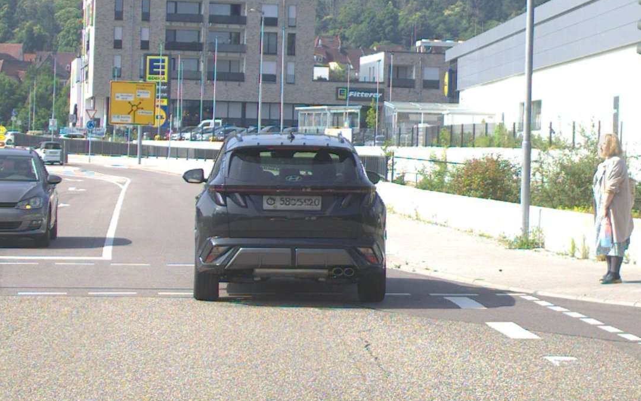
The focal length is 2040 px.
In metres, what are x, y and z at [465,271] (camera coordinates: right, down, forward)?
(1.76, 0.86, 24.87)

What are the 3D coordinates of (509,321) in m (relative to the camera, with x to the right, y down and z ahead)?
(1.69, 1.07, 18.25)

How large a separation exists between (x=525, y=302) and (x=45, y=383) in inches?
330

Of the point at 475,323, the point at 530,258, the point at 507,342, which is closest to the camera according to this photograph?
the point at 507,342

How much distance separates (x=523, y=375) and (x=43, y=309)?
5.96 m

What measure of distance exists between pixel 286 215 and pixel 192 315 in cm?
132

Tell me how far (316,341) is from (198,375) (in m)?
2.62

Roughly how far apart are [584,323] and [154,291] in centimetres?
511

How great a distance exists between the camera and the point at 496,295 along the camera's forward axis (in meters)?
21.2

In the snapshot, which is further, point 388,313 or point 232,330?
point 388,313

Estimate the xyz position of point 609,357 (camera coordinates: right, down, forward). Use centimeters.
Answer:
(215, 116, 1522)

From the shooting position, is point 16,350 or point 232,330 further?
point 232,330

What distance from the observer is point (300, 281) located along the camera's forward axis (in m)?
19.1

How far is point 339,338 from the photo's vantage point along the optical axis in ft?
53.4

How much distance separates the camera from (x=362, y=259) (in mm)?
18906

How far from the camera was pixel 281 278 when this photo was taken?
19.0m

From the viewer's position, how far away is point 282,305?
1962cm

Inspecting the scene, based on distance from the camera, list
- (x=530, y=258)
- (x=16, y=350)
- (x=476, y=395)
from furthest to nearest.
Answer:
1. (x=530, y=258)
2. (x=16, y=350)
3. (x=476, y=395)

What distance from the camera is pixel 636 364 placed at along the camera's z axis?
14725mm

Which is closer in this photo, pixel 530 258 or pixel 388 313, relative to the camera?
pixel 388 313

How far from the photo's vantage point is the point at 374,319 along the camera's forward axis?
60.1ft

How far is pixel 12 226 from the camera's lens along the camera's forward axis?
2969 centimetres

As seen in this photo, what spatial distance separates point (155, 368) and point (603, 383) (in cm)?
304
